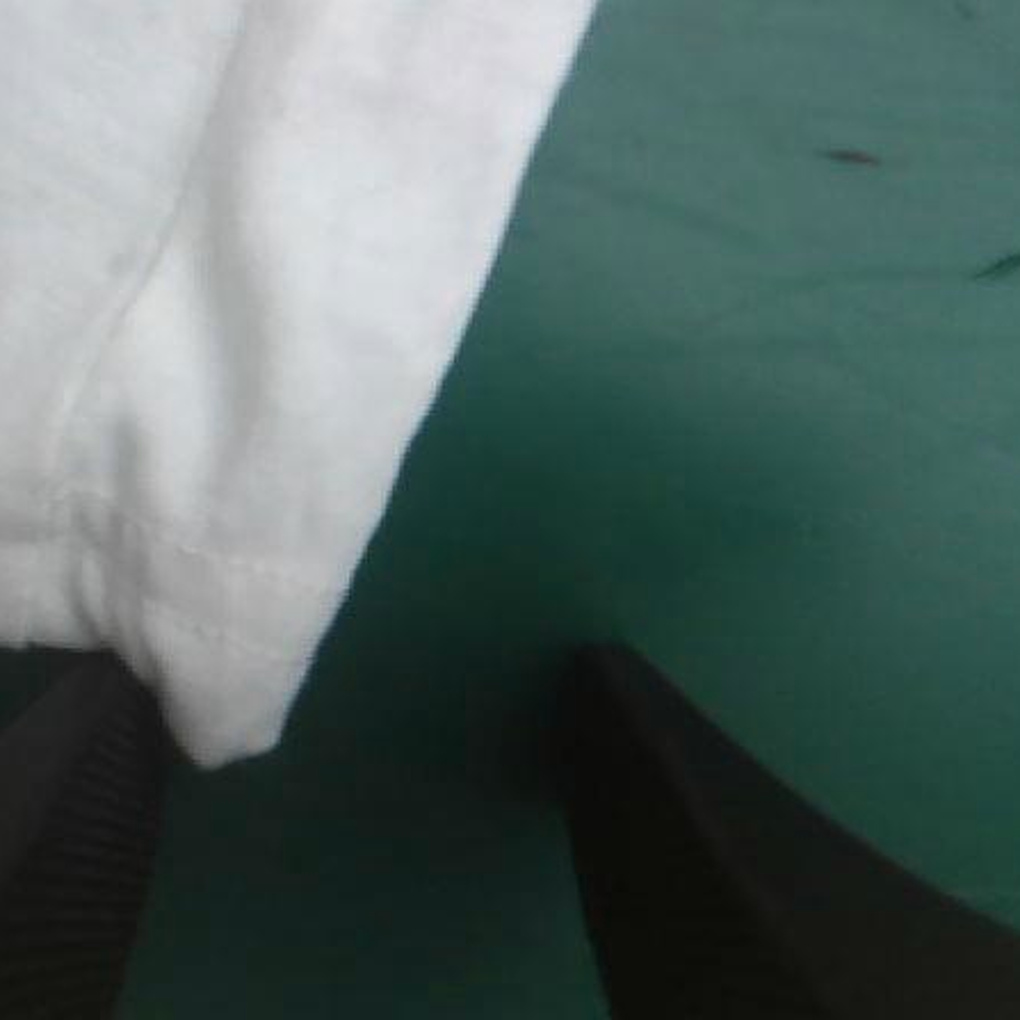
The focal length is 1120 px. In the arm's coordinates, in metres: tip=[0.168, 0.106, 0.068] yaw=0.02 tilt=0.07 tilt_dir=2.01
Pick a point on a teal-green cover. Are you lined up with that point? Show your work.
Teal-green cover: at (813, 427)
Where the gripper would land: (366, 715)
Gap right in the image ≈ 0.043 m
Gap up in the image ≈ 0.034 m
Image right, in the arm's axes = (cos(yaw), sin(yaw)) = (cos(0.02), sin(0.02)) = (1.000, 0.020)
Image up, in the arm's axes = (-sin(yaw), cos(yaw)) = (-0.020, 1.000)
Move = gap right · image right + gap up · image up = 0.043 · (1.000, 0.020) + 0.034 · (-0.020, 1.000) = (0.042, 0.035) m
New position = tip + move = (0.168, 0.106) + (0.042, 0.035) = (0.210, 0.141) m
Length of the move = √(0.042² + 0.035²) = 0.055 m
Lined up (within 0.02 m)? 0.055 ≥ 0.02, so no
